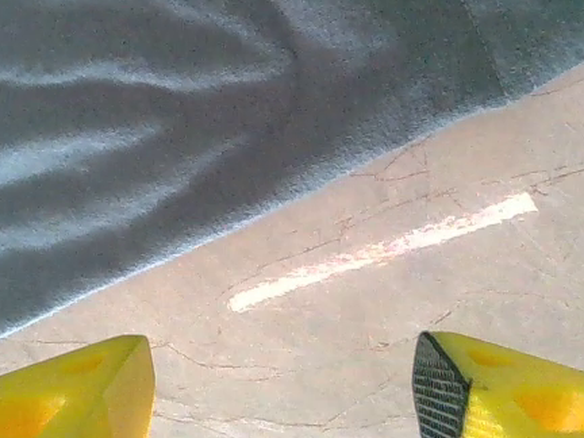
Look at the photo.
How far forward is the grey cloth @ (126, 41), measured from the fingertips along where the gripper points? 3.2 inches
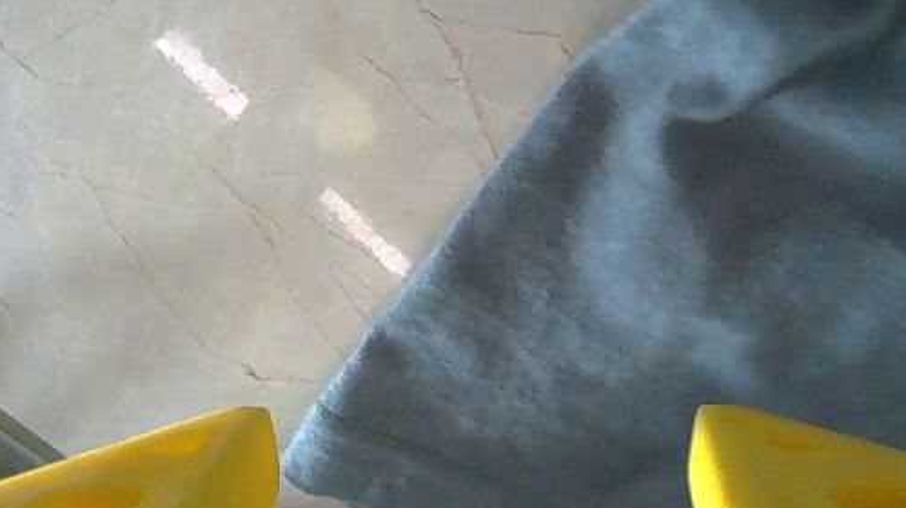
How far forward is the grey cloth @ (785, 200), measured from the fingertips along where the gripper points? 2.5 inches
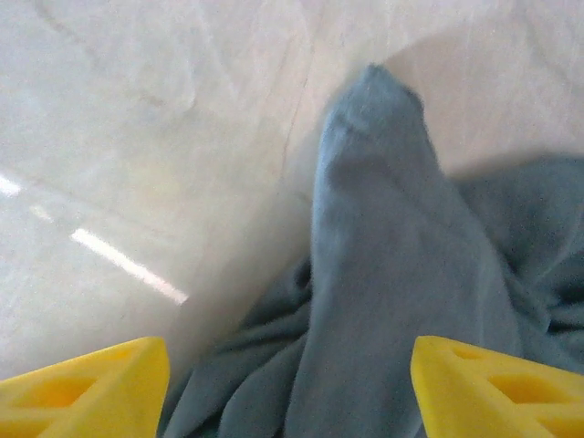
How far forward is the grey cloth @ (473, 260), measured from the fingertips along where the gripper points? 2.4 inches
